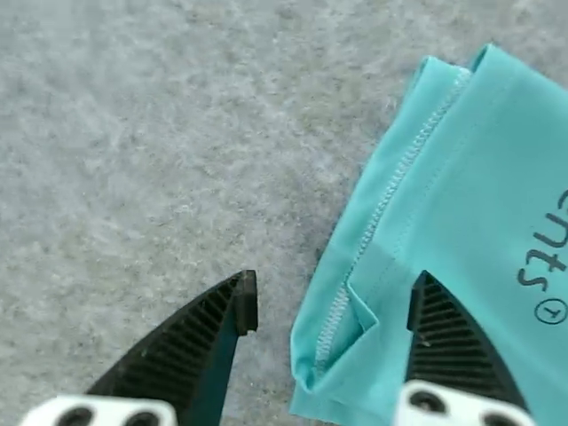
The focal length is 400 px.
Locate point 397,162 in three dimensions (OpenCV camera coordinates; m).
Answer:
(0.042, -0.016, 0.138)

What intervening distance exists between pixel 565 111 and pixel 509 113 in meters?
0.020

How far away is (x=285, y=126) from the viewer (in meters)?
0.148

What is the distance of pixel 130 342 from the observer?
0.171 metres

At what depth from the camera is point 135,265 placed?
0.531ft

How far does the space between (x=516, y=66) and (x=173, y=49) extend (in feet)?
0.383

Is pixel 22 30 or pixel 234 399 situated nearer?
pixel 22 30

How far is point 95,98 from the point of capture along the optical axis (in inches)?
5.75

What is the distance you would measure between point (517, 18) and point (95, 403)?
0.166m

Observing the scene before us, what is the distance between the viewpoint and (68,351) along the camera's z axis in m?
0.172

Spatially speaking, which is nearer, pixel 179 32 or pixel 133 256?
pixel 179 32

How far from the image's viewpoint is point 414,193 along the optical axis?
13.7 cm

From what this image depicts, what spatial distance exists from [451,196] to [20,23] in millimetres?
160

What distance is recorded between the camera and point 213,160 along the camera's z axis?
15.1 centimetres

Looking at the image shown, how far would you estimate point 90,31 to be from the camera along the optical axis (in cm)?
14.0

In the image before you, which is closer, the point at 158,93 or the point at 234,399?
the point at 158,93

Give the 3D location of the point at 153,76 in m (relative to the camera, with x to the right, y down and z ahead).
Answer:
(-0.043, -0.047, 0.144)

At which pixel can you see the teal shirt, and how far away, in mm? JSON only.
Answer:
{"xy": [480, 196], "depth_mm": 139}
